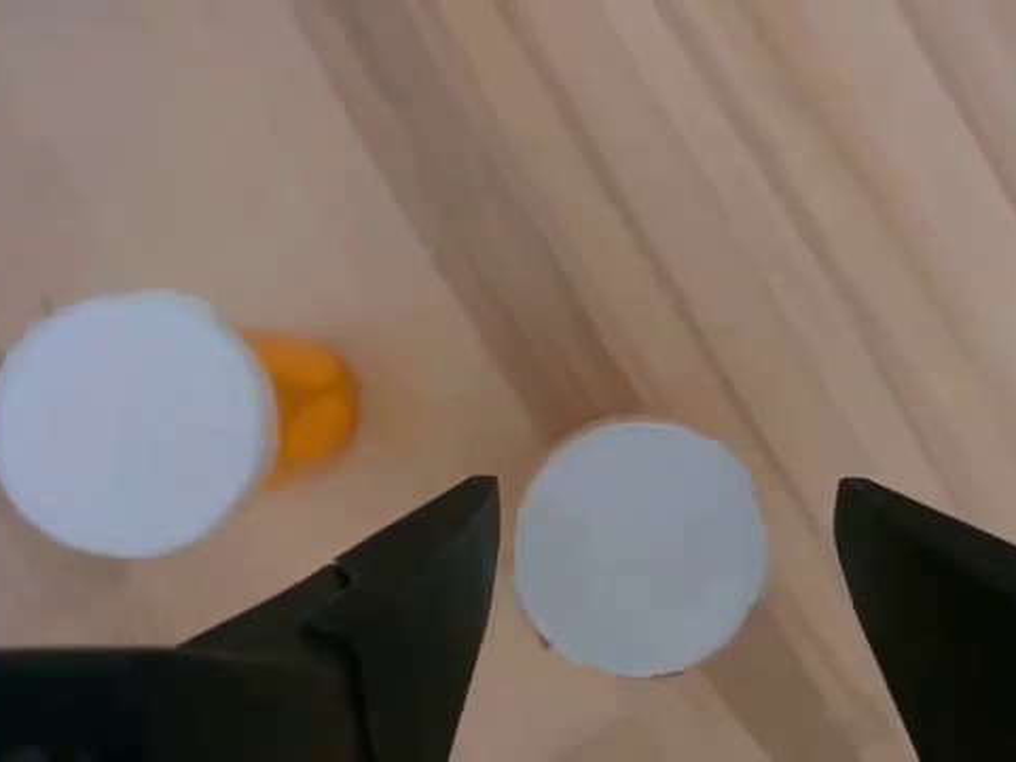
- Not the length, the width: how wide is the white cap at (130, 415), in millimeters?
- 45 mm.
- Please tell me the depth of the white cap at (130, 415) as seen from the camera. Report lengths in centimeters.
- 11.6 cm.
